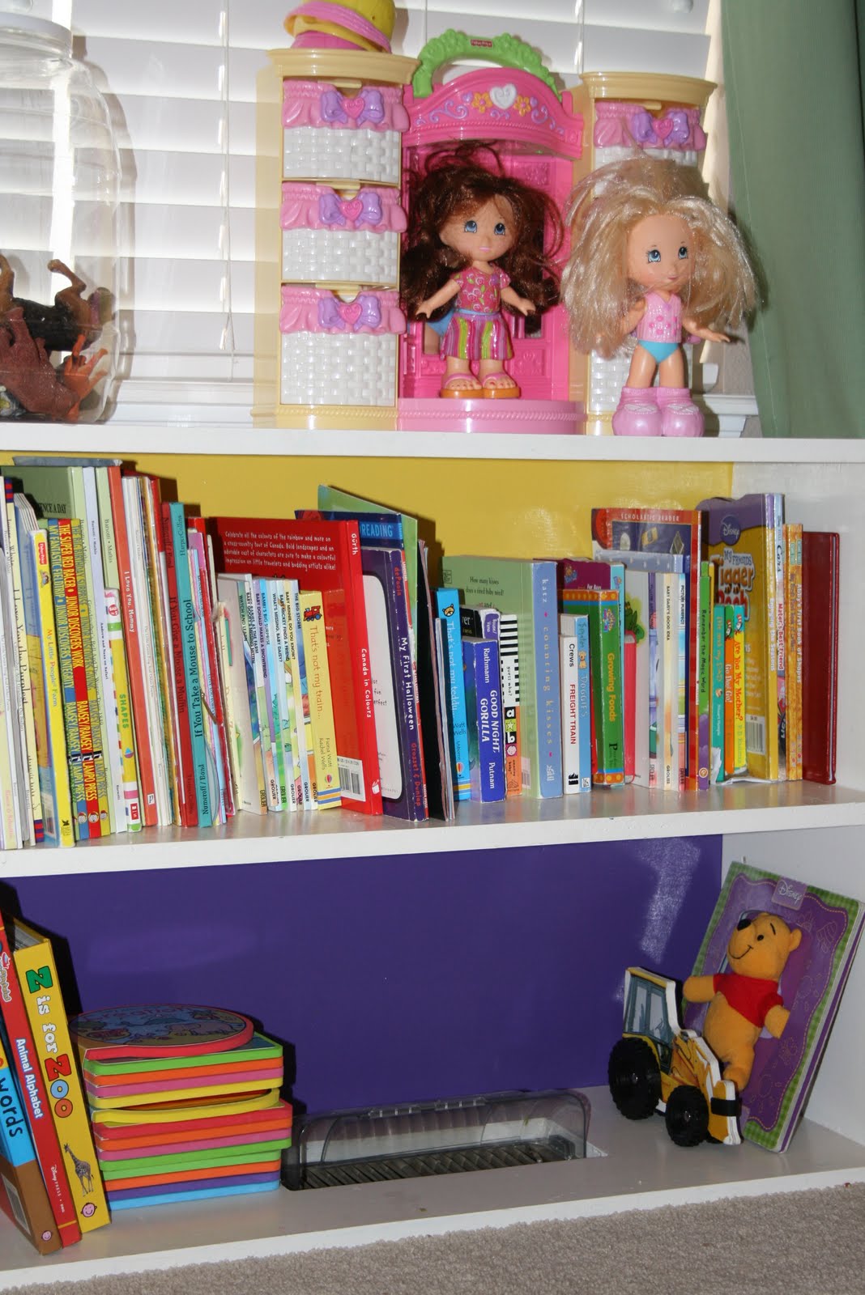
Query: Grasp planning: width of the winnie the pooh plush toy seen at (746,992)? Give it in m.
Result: 0.08 m
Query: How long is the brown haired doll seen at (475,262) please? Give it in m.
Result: 0.18 m
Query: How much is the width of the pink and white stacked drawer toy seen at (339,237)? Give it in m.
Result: 0.08 m
